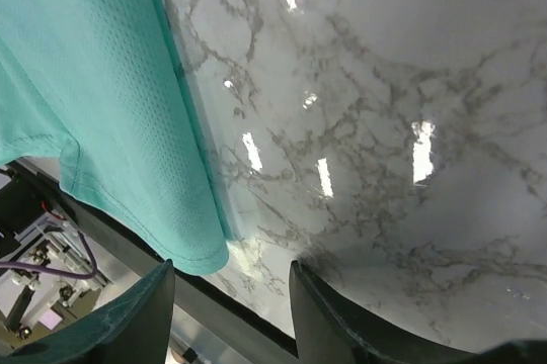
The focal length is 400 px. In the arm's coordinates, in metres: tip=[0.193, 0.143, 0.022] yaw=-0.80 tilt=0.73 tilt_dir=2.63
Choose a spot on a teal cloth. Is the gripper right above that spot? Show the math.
Teal cloth: pixel (54, 60)
Going straight down, the gripper lands at: (260, 239)
Error right in the image ~ -0.084 m
Error up in the image ~ 0.050 m
Image right, in the arm's axes = (cos(yaw), sin(yaw)) = (cos(-0.80), sin(-0.80)) = (0.697, -0.717)
Image up, in the arm's axes = (-sin(yaw), cos(yaw)) = (0.717, 0.697)
Move = error right * image right + error up * image up = -0.084 * (0.697, -0.717) + 0.050 * (0.717, 0.697) = (-0.023, 0.095) m
Goal = tip + move = (0.193, 0.143) + (-0.023, 0.095) = (0.170, 0.238) m
Distance to move = sqrt((-0.023)**2 + 0.095**2) = 0.098 m
Lined up (within 0.02 m)? 0.098 >= 0.02, so no
